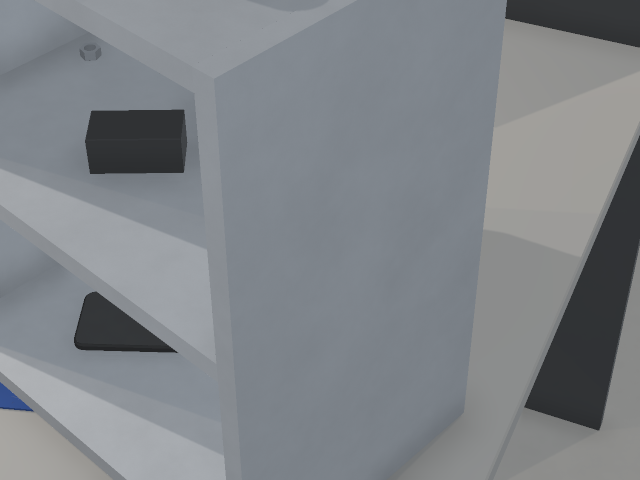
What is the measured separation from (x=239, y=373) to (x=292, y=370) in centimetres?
5.9

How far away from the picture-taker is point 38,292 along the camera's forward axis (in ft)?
4.009

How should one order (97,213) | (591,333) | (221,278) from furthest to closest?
(591,333) → (97,213) → (221,278)

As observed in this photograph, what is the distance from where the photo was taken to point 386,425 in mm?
1023

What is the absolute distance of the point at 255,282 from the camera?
2.590 ft

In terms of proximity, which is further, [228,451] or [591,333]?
[591,333]

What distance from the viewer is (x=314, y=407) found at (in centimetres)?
92.0

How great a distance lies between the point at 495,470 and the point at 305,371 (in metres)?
0.293

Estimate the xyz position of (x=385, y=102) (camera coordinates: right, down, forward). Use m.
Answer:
(0.041, -0.087, 0.804)

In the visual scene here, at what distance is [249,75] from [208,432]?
474 mm

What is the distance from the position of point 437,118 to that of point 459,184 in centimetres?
8.1

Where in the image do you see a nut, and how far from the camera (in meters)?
[90,51], 1.103 meters

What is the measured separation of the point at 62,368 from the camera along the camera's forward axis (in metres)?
1.146

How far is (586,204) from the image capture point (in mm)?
1350

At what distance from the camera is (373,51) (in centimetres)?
76.9

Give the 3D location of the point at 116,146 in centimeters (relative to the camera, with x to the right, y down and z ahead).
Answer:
(-15.5, -7.1, 96.9)

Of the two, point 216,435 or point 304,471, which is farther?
point 216,435

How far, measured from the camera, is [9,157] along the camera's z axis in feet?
3.291
